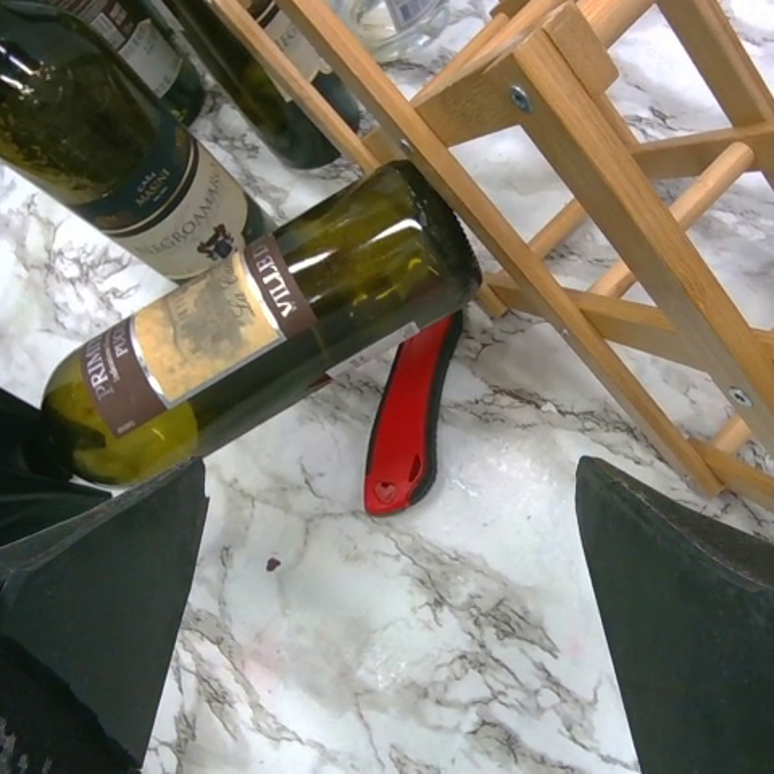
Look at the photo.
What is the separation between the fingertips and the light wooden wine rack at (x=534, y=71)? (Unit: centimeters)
The gap between the jaw tips and the light wooden wine rack at (x=534, y=71) is about 9.5 centimeters.
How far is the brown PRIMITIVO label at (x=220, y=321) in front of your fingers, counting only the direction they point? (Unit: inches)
The fingertips would draw even with the brown PRIMITIVO label at (x=220, y=321) after a forward move of 4.4 inches.
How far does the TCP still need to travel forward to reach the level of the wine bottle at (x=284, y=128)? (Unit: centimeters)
The along-axis distance from the fingertips to the wine bottle at (x=284, y=128) works out to 33.1 centimeters.
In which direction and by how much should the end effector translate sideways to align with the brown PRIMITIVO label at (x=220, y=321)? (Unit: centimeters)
I need to move sideways to line up with the brown PRIMITIVO label at (x=220, y=321), and the move is 7.4 centimeters to the left.
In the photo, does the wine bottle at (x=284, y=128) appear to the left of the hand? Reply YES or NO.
YES
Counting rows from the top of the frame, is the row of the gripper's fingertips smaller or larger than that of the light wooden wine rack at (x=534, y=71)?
The row number is larger for the gripper's fingertips.
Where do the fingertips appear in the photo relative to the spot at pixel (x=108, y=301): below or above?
In the photo, the fingertips are below the spot at pixel (x=108, y=301).
